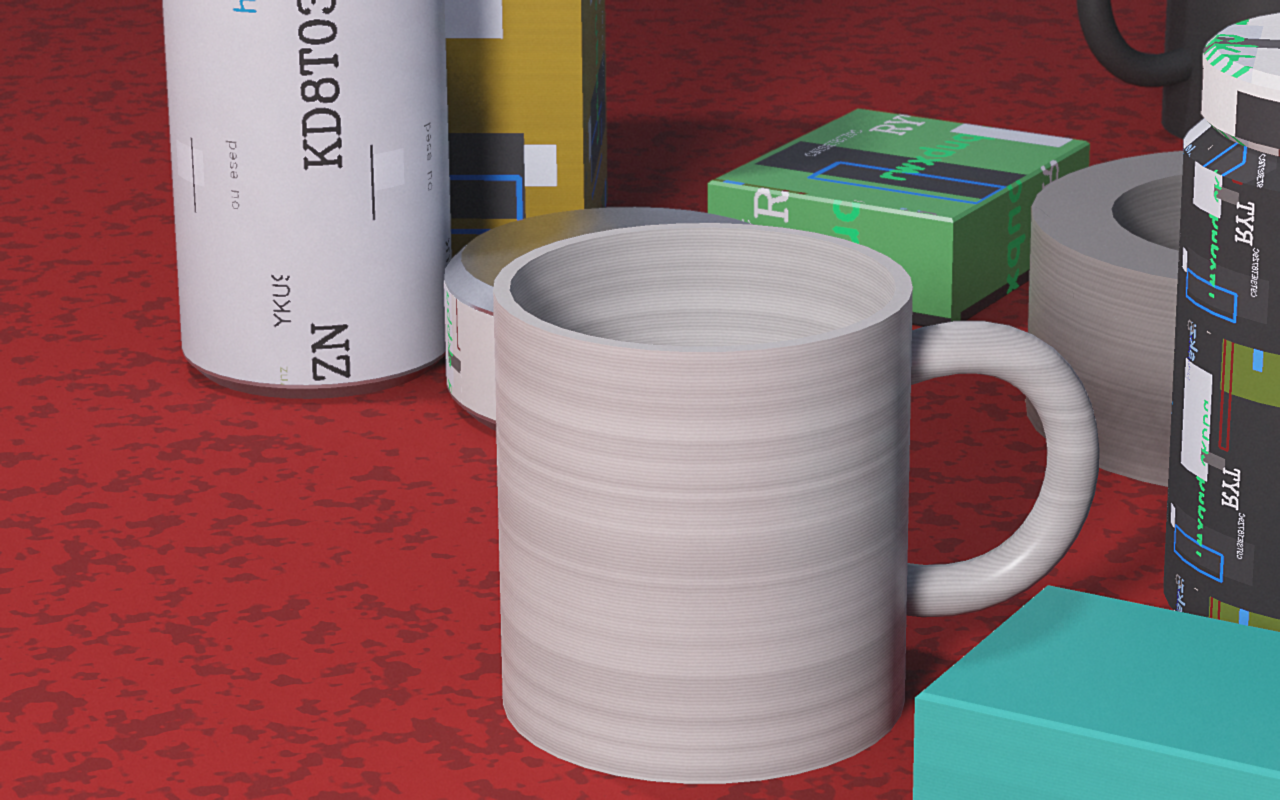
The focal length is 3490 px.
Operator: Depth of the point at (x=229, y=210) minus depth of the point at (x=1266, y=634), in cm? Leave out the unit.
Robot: 20.0
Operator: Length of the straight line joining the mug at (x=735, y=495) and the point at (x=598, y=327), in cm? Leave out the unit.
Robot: 7.2
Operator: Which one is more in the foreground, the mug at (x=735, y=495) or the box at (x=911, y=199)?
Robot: mug
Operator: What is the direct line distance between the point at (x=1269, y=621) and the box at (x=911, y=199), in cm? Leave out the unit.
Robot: 23.6
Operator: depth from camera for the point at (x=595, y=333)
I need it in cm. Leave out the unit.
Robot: 67.4
